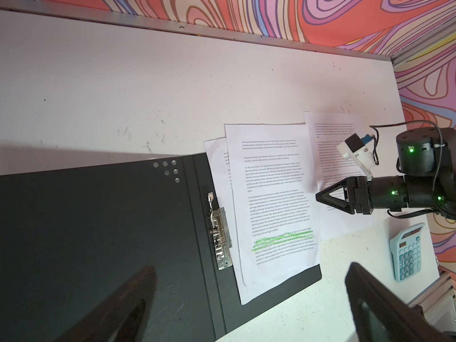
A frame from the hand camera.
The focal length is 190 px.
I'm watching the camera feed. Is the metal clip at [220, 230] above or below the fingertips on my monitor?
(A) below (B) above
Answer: B
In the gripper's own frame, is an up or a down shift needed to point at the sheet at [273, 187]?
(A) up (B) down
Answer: B
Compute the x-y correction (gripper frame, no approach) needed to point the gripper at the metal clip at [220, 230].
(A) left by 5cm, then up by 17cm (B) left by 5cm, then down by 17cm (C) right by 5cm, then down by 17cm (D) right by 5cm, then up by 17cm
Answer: B
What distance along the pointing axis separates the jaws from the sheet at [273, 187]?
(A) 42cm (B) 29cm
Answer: B
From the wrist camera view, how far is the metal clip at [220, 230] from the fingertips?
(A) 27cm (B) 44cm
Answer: A
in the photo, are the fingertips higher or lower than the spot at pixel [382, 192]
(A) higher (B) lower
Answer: B
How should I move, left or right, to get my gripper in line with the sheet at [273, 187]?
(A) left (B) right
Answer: B
